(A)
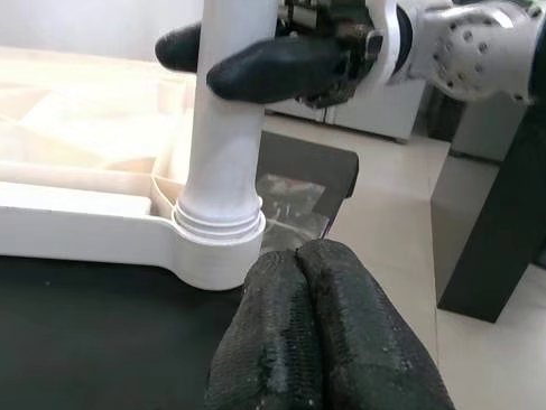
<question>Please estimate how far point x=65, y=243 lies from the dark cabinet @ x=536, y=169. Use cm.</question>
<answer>96.2</answer>
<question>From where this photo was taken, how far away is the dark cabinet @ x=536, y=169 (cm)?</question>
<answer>95.4</answer>
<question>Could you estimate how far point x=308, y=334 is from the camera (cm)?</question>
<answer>6.7</answer>
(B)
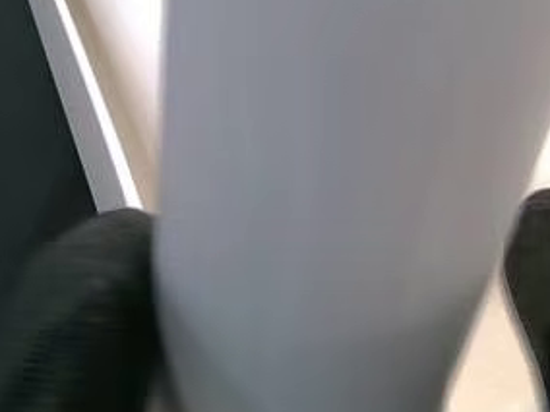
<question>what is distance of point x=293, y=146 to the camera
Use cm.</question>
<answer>6.1</answer>
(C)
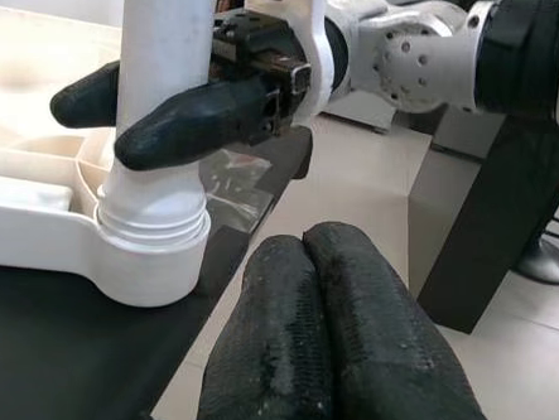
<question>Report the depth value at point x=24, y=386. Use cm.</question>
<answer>22.4</answer>
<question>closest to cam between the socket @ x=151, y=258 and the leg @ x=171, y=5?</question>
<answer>leg</answer>
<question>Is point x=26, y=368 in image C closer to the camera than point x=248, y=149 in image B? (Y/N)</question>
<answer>N</answer>
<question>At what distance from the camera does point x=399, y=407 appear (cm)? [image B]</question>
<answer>8.2</answer>
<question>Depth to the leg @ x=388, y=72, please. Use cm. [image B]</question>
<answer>5.7</answer>
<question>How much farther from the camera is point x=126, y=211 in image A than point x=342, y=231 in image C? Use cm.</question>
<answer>19.1</answer>
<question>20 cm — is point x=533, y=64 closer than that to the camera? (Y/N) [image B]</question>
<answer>Y</answer>
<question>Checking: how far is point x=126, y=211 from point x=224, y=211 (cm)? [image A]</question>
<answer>6.5</answer>
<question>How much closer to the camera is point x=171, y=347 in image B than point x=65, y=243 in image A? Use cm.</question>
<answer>19.7</answer>
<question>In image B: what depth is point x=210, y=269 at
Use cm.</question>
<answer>7.2</answer>
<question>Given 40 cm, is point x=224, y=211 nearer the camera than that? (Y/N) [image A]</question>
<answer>Y</answer>
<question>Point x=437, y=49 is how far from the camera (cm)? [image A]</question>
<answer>27.4</answer>
